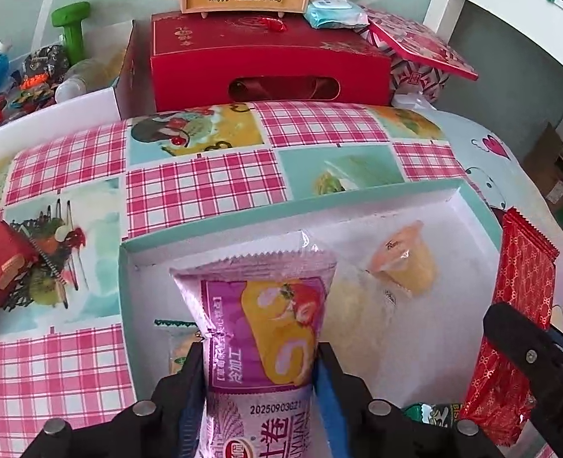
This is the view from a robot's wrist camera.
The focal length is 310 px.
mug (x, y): Not in view
